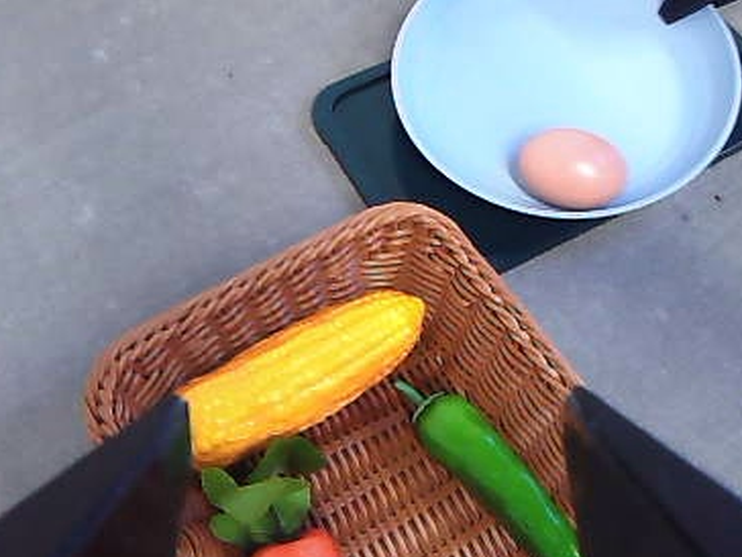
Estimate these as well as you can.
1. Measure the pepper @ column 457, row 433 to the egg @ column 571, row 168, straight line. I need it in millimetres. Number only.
167
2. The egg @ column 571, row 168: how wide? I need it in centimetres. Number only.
6.2
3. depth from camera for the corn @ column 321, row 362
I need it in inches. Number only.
17.2
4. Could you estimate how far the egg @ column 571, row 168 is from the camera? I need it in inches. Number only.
20.3
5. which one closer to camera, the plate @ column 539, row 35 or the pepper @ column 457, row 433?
pepper
